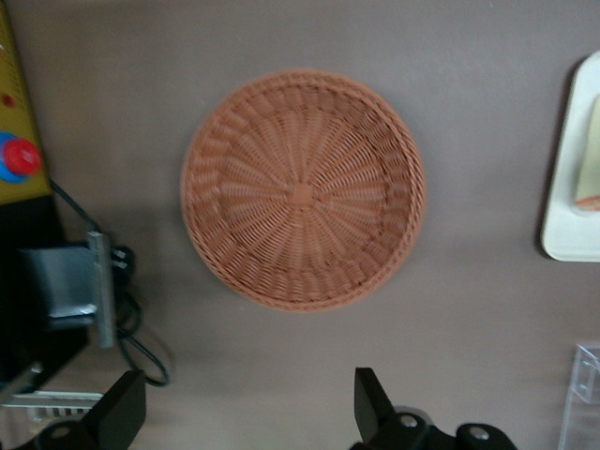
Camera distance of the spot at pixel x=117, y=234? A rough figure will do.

52cm

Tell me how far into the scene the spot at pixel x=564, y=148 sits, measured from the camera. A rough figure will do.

47cm

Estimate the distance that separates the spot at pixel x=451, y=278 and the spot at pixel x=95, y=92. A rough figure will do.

54cm

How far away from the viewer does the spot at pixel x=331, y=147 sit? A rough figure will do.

46cm

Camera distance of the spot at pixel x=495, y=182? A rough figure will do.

48cm

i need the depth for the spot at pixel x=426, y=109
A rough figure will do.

46cm

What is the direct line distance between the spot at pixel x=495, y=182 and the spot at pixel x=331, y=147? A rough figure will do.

23cm

